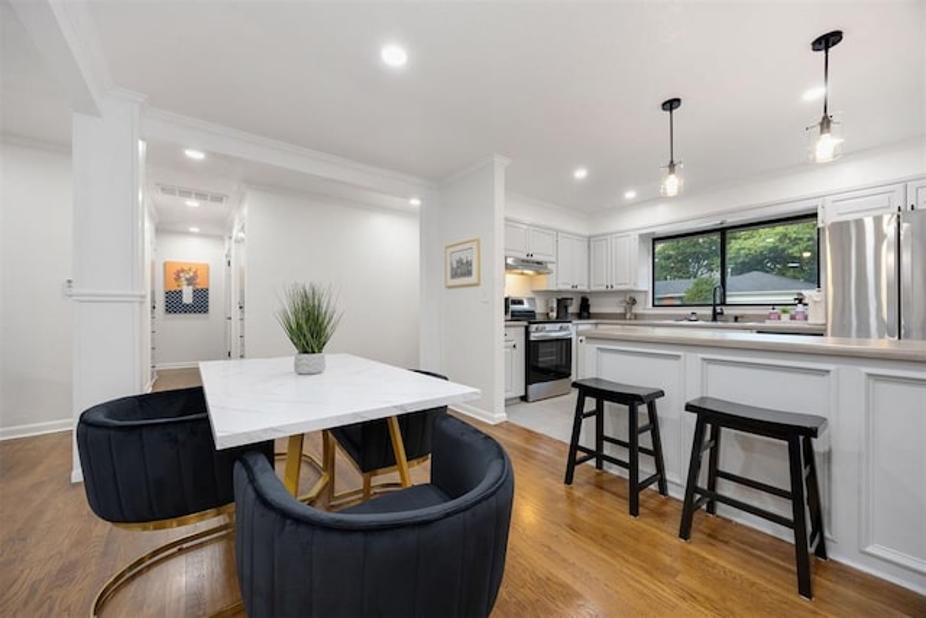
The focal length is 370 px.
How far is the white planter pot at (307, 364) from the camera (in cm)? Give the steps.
Endpoints: (293, 364), (325, 364)
Real size ≈ 14.5 cm
Size in the image = 325 − 293 = 32 px
Depth = focal length × real size / size in the image = 370 × 14.5 / 32 = 167.7 cm
